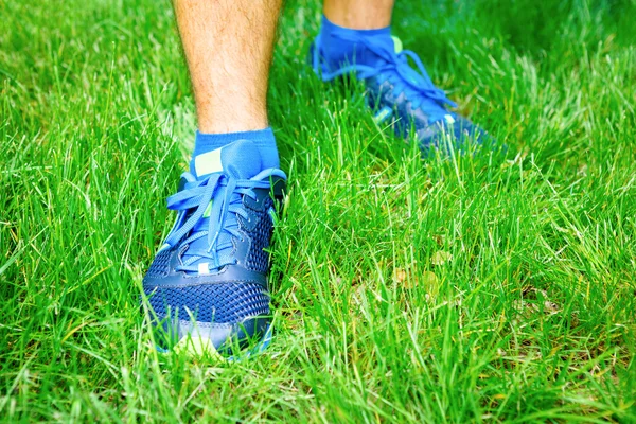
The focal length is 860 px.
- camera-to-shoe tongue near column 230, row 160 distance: 79.9 cm
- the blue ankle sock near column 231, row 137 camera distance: 82.8 cm
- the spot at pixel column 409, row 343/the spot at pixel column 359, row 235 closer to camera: the spot at pixel column 409, row 343
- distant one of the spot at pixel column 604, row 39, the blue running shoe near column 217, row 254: the spot at pixel column 604, row 39
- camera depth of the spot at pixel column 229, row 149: 80.3 cm
